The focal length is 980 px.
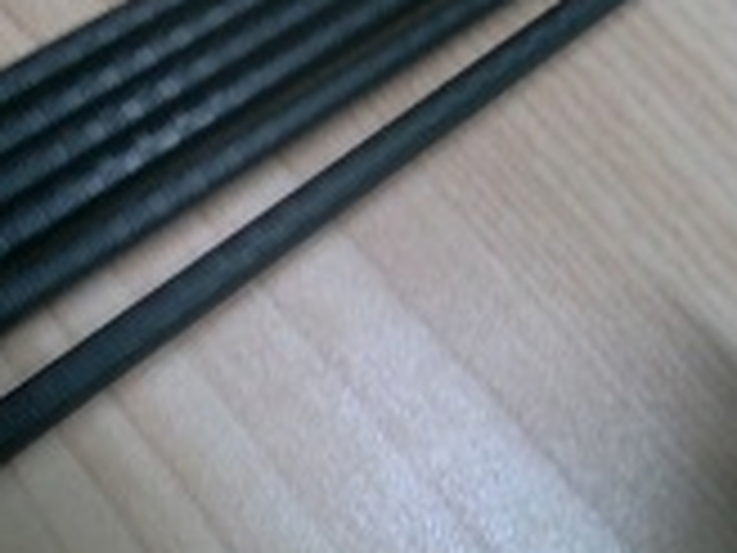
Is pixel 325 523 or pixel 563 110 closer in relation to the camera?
pixel 325 523

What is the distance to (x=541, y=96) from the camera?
0.387 ft

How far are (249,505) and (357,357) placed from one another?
0.019 metres

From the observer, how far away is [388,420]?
3.98 inches

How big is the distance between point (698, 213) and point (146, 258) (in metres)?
0.062

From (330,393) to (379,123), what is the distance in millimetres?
33

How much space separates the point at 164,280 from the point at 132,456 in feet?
0.063

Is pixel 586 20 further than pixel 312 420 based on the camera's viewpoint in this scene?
Yes

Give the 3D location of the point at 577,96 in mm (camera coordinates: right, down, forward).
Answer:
(24, -21, 119)

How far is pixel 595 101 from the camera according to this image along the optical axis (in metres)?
0.119

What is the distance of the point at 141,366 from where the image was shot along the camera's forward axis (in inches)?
3.93

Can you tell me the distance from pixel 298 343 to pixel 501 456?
2.3 centimetres

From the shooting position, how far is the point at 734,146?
0.118 meters

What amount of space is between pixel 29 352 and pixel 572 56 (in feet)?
0.237

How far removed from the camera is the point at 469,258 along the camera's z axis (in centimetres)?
10.9

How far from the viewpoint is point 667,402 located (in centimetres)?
10.5

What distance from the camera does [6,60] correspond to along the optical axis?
0.111m

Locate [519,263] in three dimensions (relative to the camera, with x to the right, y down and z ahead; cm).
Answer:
(1.6, -0.2, 10.9)

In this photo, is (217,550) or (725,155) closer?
(217,550)

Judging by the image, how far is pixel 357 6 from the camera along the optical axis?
11.7 cm

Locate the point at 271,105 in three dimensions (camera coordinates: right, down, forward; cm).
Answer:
(-1.1, -2.0, 11.3)
